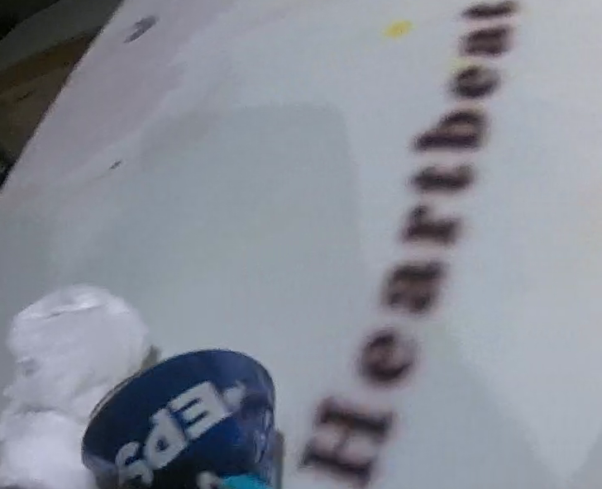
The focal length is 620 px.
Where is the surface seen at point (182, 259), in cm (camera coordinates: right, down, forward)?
(-5.2, 0.6, 26.9)

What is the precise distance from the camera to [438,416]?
17.2 centimetres

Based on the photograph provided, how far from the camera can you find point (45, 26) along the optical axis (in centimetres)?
139.5

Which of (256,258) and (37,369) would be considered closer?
(37,369)

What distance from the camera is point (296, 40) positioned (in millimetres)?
320

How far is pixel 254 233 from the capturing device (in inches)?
9.99

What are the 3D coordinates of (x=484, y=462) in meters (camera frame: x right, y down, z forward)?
(0.052, 0.058, 0.157)

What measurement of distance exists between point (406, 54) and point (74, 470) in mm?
219

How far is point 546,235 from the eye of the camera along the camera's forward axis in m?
0.186

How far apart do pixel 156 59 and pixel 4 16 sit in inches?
57.94

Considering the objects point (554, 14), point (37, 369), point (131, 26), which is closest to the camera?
point (37, 369)

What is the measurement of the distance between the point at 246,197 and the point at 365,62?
0.281 feet

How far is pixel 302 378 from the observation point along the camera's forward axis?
0.204 m

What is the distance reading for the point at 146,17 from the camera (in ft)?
1.493

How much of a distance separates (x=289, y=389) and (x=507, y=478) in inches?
3.19

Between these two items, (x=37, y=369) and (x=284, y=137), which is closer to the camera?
(x=37, y=369)

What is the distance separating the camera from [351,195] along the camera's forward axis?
9.37 inches
